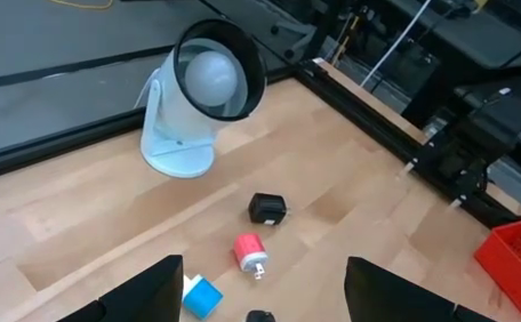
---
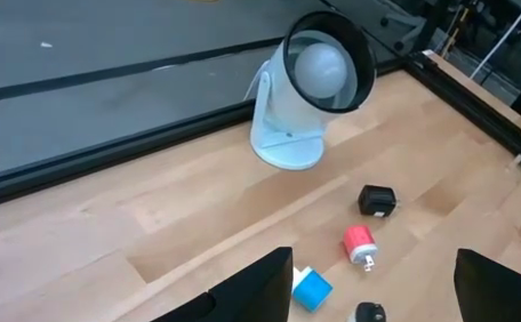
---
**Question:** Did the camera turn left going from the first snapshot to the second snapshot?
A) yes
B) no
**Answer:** A

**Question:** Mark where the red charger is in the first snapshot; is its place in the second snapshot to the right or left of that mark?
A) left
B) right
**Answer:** B

